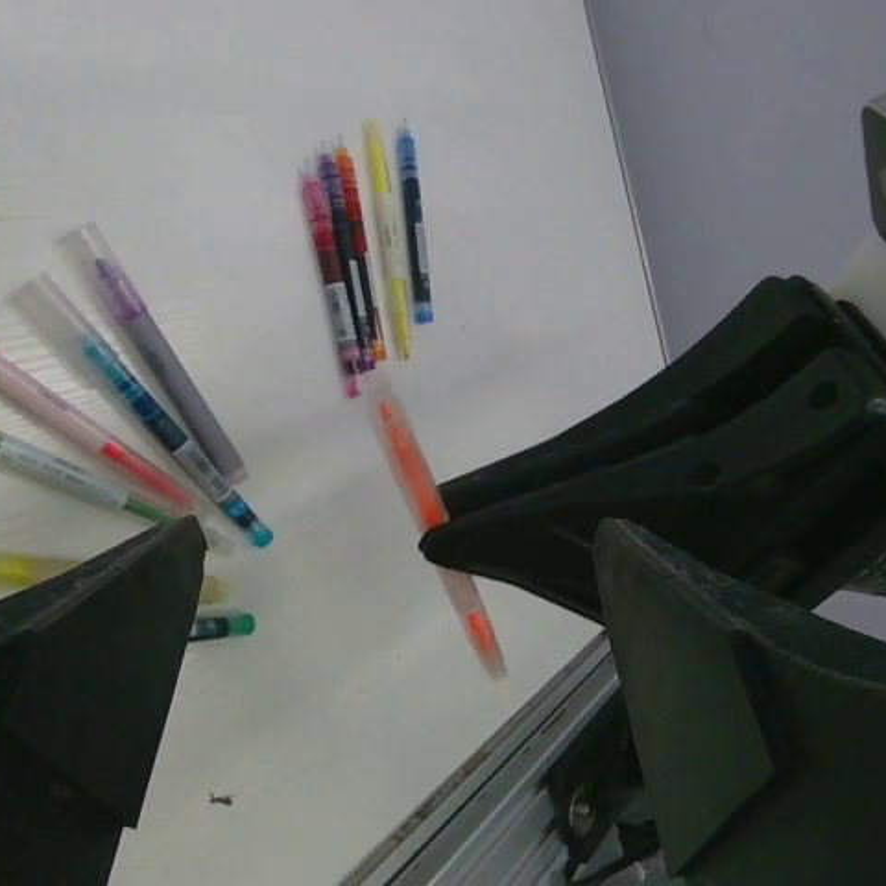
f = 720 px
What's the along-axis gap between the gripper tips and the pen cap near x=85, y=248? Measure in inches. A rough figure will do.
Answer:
~6 in
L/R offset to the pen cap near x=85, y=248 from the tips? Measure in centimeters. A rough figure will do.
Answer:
left 13 cm
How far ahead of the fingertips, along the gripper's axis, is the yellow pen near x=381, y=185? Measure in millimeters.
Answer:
~291 mm
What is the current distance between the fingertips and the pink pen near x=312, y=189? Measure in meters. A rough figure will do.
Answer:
~0.27 m
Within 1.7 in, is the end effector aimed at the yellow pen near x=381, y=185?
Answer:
no
